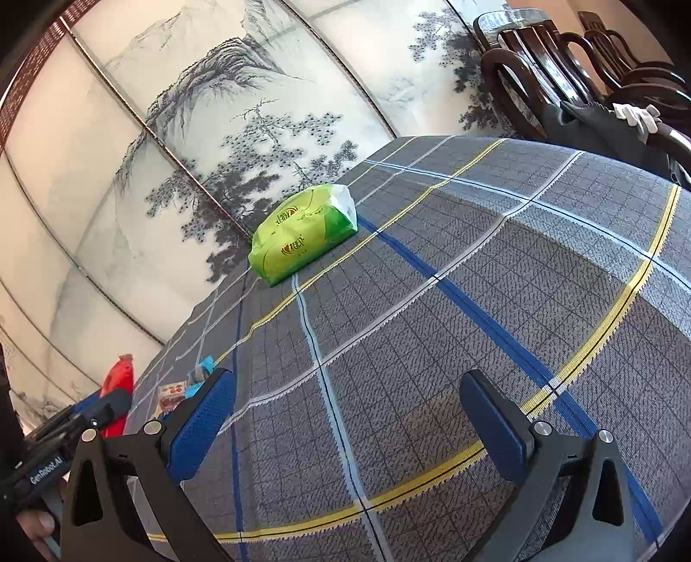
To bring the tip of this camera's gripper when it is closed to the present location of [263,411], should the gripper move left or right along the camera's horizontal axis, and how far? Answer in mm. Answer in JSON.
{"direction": "left", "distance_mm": 67}

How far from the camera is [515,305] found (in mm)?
125

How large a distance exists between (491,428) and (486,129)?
987 mm

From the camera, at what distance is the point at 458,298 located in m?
0.155

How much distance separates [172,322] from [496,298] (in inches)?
34.42

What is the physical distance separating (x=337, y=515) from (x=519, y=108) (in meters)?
1.063

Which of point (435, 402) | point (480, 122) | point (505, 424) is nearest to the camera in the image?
point (505, 424)

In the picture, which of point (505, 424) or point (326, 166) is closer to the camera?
point (505, 424)

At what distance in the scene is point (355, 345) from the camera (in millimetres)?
183

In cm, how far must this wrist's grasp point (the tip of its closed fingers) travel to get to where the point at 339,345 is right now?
6.5

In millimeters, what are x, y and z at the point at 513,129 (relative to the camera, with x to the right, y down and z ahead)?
(631, -616, 715)

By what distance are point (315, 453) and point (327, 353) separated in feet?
0.250

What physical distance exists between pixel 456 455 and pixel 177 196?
28.93 inches

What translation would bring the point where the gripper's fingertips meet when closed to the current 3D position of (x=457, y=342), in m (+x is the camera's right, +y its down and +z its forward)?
(0.060, -0.009, 0.007)

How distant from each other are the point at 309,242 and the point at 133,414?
607mm

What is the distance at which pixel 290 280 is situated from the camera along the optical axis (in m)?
0.314

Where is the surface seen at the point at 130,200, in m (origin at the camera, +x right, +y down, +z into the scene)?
(-0.581, -0.247, 0.506)

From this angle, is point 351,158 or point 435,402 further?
point 351,158

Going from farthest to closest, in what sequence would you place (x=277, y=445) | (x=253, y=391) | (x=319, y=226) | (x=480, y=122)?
(x=480, y=122)
(x=319, y=226)
(x=253, y=391)
(x=277, y=445)

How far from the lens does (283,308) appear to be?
0.926ft

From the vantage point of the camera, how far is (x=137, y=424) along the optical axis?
37.4cm

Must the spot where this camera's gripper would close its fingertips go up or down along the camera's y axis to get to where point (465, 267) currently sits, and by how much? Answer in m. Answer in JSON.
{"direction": "up", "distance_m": 0.054}

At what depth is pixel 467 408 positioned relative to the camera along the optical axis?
93 millimetres

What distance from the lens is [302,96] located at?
21.30 inches

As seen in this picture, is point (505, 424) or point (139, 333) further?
point (139, 333)

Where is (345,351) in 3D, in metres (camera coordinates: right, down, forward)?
(-0.001, 0.041, 0.186)

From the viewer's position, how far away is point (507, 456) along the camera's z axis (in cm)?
5.8
